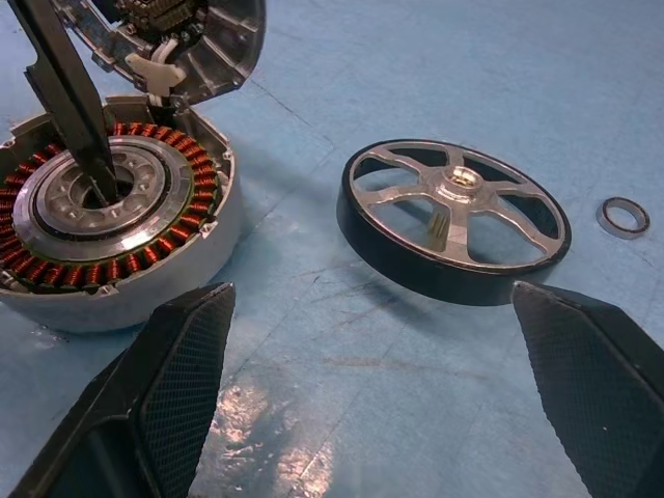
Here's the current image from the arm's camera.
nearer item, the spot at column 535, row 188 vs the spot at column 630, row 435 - the spot at column 630, row 435
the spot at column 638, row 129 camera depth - 0.238 metres
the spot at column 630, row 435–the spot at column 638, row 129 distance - 0.244 metres
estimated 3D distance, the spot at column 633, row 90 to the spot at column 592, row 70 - 0.029 metres
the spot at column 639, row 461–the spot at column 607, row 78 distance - 0.288 metres
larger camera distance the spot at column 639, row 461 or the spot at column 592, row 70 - the spot at column 592, row 70
